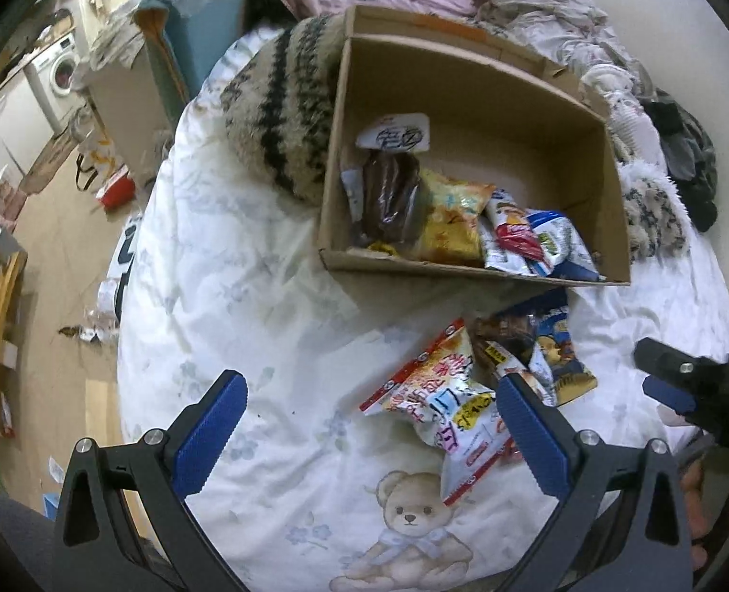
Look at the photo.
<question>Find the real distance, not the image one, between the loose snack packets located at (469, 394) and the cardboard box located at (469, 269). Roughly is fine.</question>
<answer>78 mm.</answer>
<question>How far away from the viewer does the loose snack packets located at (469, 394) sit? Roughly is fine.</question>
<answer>171 mm.</answer>
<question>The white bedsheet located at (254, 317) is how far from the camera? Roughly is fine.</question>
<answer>225 mm.</answer>
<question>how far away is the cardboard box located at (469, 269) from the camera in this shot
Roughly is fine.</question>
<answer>174 mm.</answer>
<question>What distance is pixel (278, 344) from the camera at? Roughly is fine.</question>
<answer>219 mm.</answer>
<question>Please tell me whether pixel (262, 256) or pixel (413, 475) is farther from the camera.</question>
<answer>Pixel (262, 256).</answer>
